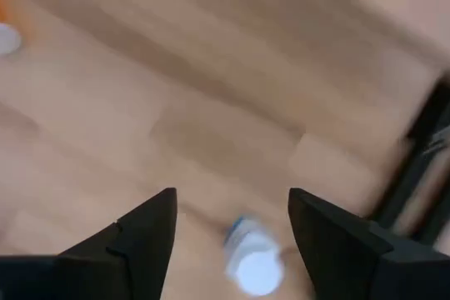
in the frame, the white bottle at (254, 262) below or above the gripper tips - below
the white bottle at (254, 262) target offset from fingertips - right: 0.026 meters / down: 0.111 meters / forward: 0.083 meters
